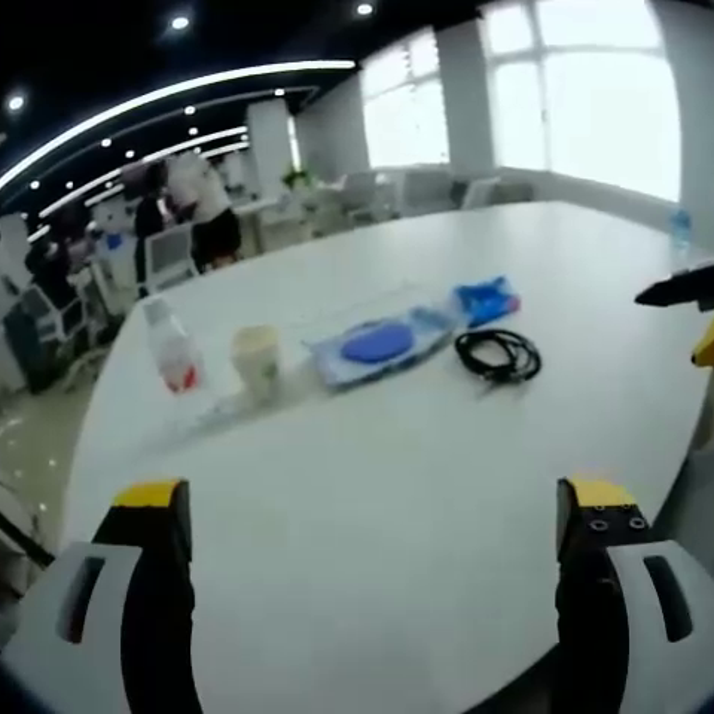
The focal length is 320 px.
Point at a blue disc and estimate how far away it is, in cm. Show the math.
Location: (374, 342)
Endpoints: (340, 353), (411, 333)
Apparent span = sqrt((411 - 340)**2 + (353 - 333)**2) = 74 px
Actual span ~ 10.7 cm
Distance = focal length * actual span / apparent span = 320 * 10.7 / 74 = 46.3 cm
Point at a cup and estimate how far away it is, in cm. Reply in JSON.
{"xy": [255, 342], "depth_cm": 37.8}
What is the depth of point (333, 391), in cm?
39.4
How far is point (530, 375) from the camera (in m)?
0.363
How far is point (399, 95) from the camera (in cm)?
295.2
